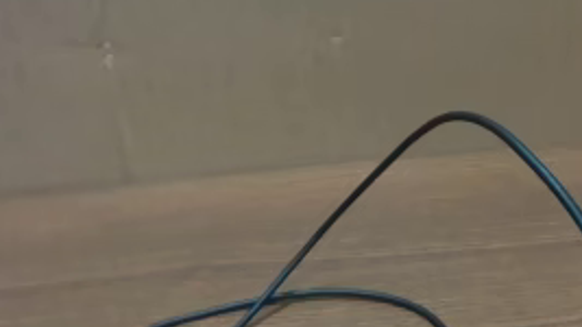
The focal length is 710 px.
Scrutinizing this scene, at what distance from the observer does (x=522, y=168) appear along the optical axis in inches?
23.25

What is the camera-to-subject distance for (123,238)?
562 millimetres

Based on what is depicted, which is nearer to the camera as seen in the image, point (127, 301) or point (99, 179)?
point (127, 301)

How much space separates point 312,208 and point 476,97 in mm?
182

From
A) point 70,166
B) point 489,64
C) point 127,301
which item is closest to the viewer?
point 127,301

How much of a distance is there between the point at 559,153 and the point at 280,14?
274mm

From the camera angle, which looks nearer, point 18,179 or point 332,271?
point 332,271

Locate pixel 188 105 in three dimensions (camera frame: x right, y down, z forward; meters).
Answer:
(-0.086, -0.050, 0.634)

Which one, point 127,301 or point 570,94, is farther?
point 570,94

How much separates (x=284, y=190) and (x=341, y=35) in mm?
140

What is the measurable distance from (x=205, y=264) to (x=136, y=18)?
22.5 centimetres

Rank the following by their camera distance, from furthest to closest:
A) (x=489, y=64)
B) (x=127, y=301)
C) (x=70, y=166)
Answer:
(x=70, y=166)
(x=489, y=64)
(x=127, y=301)

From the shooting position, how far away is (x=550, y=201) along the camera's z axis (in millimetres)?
532

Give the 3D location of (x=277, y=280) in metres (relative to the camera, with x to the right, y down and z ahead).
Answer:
(-0.007, 0.074, 0.453)

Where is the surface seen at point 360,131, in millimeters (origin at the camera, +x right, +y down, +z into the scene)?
(64, -28, 635)

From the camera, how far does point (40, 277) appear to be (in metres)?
0.525

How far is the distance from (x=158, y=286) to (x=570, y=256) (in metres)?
0.280

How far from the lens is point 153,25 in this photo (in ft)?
1.998

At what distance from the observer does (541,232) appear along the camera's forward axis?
19.40 inches

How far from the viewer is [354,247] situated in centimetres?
50.7

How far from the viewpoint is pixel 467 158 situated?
62.2cm

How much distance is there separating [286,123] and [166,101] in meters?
0.104

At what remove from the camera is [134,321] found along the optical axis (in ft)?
1.502
